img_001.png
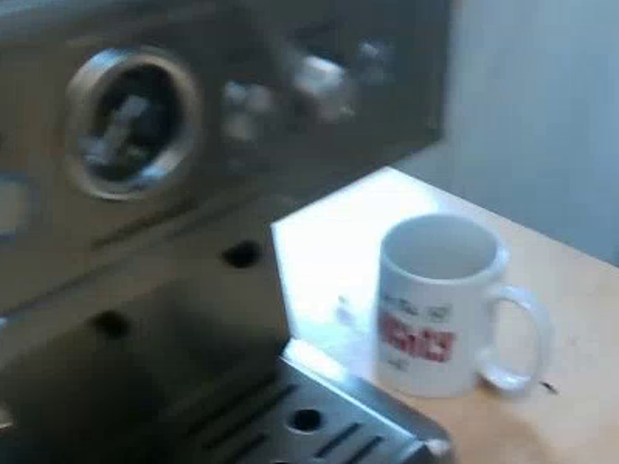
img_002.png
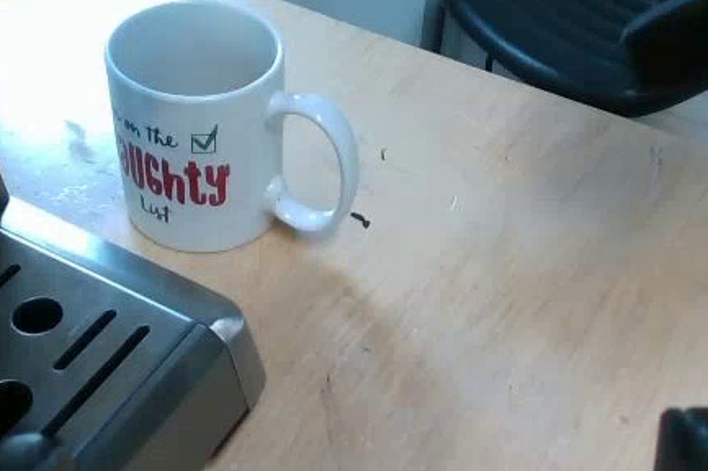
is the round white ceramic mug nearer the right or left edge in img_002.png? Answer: left
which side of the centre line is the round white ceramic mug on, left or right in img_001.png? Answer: right
